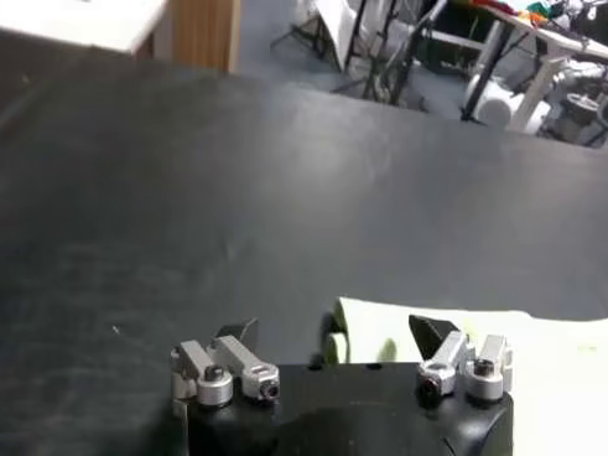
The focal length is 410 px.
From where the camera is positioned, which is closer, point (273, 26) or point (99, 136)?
point (99, 136)

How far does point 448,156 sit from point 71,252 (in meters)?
0.389

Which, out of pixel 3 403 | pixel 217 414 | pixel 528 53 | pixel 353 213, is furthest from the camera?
pixel 528 53

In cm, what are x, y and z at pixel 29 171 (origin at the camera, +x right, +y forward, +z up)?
(-19.5, 29.5, 4.0)

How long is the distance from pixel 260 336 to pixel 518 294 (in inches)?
8.23

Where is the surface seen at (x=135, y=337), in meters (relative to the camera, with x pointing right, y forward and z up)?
(-0.088, 0.215, -0.057)

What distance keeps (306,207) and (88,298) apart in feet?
0.561

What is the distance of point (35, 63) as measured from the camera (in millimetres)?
415

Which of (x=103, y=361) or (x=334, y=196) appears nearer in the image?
(x=103, y=361)

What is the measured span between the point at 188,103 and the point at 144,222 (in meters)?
0.189

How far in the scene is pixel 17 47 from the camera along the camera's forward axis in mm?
433

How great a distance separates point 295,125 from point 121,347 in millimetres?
296

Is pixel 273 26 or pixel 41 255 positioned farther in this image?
pixel 273 26

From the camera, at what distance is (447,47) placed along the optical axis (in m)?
3.703

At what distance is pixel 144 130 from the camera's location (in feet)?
1.208

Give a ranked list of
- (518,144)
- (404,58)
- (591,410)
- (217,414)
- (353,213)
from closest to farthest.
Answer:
1. (217,414)
2. (591,410)
3. (353,213)
4. (518,144)
5. (404,58)

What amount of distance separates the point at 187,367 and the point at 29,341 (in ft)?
0.291

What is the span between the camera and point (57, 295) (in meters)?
0.224

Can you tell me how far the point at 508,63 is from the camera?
10.899 ft

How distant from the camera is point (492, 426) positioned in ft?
0.471

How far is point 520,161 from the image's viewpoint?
0.503 metres

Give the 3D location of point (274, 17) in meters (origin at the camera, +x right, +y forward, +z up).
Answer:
(-0.273, 3.775, 1.943)

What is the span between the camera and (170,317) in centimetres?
22.9
